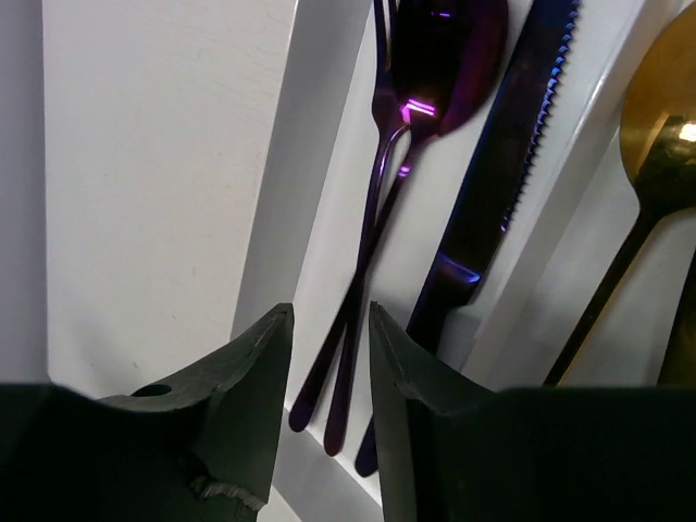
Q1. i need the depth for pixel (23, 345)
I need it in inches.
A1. approximately 23.0 inches

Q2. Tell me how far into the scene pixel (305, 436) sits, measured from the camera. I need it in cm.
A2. approximately 22.3 centimetres

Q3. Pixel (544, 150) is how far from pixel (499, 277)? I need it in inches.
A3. approximately 1.7 inches

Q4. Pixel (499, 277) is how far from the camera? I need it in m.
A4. approximately 0.144 metres

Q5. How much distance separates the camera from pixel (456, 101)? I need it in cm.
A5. approximately 14.2 centimetres

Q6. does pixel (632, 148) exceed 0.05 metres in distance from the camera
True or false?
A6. true

